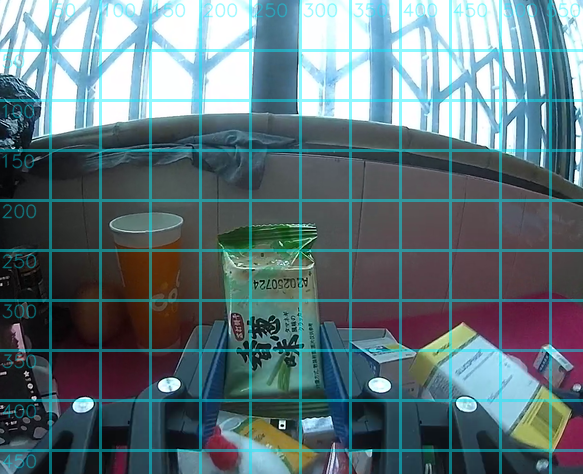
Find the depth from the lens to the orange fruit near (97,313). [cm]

about 30.2 cm

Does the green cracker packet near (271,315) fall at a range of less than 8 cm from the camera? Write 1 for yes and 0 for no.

0

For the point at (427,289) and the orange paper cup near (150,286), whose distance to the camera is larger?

the point at (427,289)

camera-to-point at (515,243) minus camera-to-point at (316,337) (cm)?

about 37.6 cm

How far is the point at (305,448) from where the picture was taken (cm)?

about 19.6 cm

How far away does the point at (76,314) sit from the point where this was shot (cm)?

about 29.2 cm

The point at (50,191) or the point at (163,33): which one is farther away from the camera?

the point at (163,33)

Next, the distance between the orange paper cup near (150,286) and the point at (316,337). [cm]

about 24.3 cm

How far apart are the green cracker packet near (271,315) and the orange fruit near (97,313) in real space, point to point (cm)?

about 30.1 cm

